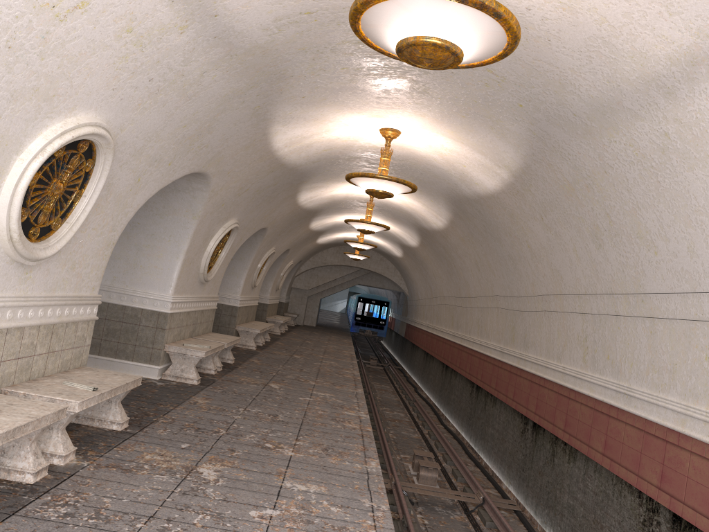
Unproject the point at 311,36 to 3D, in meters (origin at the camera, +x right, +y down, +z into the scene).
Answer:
(-0.38, -2.01, 5.37)

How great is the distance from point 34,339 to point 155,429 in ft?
5.41

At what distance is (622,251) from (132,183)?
497 cm

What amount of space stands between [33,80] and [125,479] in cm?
289

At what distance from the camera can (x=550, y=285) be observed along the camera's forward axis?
28.8 feet

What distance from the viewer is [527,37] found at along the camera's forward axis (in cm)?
487

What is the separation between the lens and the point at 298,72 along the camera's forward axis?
6123mm

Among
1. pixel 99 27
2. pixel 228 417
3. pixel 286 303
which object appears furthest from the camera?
pixel 286 303

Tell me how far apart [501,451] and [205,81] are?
27.1ft

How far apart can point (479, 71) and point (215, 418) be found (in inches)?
186

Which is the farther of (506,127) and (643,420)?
(506,127)

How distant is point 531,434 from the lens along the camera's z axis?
31.1ft

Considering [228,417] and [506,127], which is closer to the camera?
[506,127]

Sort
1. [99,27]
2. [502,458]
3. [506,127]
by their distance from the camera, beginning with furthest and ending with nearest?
[502,458] > [506,127] > [99,27]

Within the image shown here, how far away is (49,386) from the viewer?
5031 millimetres

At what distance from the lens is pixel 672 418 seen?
552 centimetres

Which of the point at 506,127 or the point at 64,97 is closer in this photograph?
the point at 64,97

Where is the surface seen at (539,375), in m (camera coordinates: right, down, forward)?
(2.76, 1.63, 9.15)

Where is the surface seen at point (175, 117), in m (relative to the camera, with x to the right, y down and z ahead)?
(-1.66, -1.38, 5.69)

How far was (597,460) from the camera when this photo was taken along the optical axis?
271 inches

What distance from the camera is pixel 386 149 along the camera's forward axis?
8.42 m

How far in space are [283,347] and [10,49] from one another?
13913mm

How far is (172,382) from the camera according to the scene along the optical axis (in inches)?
349
